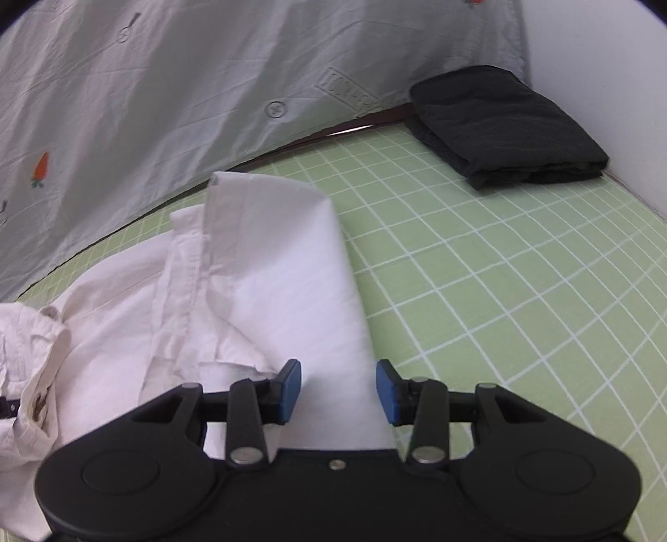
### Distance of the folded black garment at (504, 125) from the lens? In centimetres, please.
34.2

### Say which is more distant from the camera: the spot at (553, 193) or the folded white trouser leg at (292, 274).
spot at (553, 193)

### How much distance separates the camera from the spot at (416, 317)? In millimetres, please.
227

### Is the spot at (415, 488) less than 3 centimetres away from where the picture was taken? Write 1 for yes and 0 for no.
0

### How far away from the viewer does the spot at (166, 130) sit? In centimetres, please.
38.4

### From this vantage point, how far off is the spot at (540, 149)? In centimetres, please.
30.0

